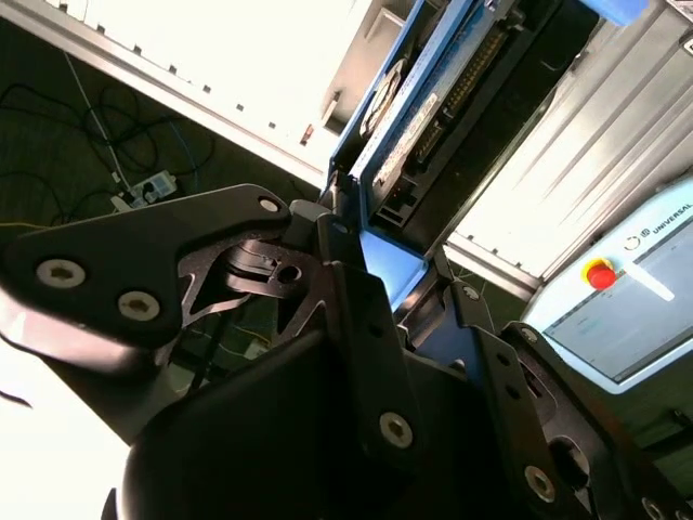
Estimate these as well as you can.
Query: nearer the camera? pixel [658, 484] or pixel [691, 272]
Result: Pixel [658, 484]
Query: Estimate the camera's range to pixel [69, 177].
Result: Around 1.396 metres
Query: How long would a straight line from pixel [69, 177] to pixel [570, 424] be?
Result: Around 1.639 metres
